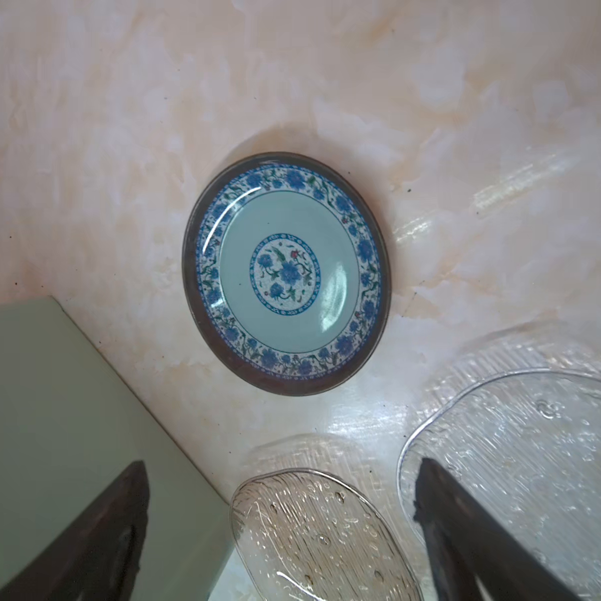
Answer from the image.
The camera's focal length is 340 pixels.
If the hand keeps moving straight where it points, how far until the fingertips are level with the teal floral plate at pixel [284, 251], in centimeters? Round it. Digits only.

16

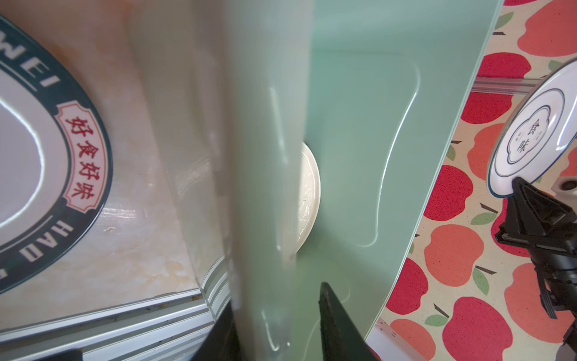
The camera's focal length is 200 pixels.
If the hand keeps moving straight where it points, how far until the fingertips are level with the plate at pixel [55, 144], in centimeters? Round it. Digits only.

7

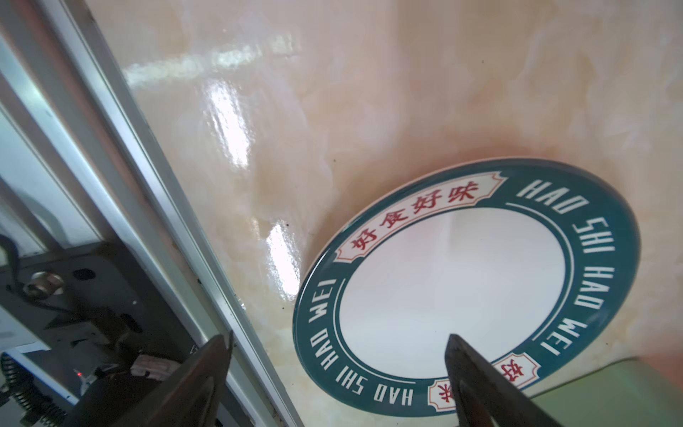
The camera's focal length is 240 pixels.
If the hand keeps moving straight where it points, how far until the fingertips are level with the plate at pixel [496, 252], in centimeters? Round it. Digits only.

4

